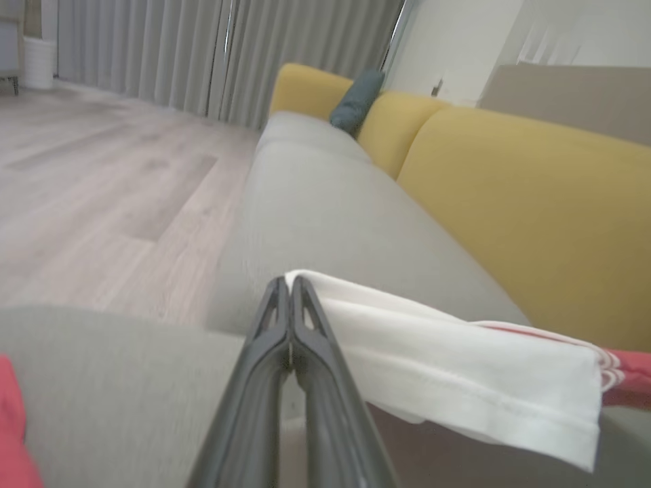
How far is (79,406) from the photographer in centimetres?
20.2

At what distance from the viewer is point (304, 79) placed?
243.5 cm

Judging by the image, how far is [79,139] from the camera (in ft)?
5.501

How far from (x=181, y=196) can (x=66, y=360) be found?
1.323 m

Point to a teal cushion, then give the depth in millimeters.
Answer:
(356, 102), 2190 millimeters

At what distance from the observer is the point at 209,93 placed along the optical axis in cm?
319.8

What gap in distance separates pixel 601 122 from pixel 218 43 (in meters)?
3.078

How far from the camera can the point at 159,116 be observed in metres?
2.691

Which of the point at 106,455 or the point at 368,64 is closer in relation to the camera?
the point at 106,455

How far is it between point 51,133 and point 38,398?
203.2 cm

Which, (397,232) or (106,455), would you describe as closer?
(106,455)

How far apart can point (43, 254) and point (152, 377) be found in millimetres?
878

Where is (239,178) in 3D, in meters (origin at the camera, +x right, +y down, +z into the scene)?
(-0.499, -0.378, 1.889)

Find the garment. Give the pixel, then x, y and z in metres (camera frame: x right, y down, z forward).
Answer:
[465,365], at (0.057, 0.050, 0.141)

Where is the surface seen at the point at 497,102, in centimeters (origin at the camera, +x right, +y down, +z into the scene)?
(73.0, -60.4, 151.1)

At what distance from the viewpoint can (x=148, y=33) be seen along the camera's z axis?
113.93 inches

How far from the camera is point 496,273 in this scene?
797mm

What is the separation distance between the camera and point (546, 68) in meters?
1.283
